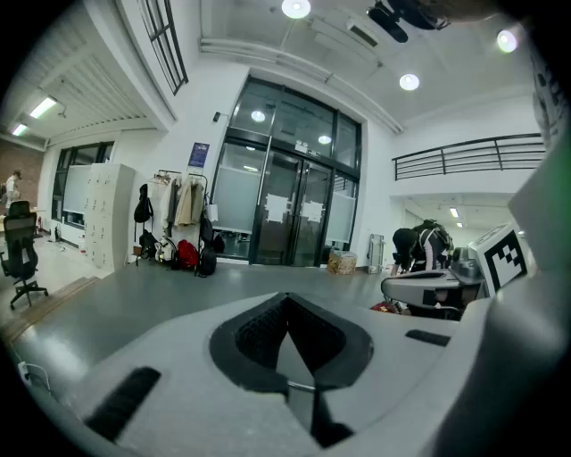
the cardboard box depth - 3.00m
